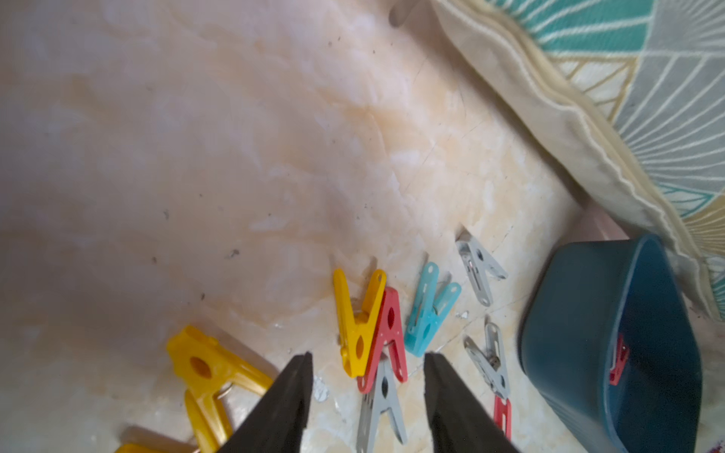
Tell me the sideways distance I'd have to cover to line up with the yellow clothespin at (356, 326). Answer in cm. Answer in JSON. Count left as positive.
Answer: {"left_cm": 0.5}
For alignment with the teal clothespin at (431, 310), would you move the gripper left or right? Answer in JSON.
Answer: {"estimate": "right"}
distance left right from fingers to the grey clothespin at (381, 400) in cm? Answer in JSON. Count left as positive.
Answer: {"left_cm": -0.9}
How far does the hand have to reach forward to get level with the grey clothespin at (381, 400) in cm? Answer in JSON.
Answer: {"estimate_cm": 2.5}
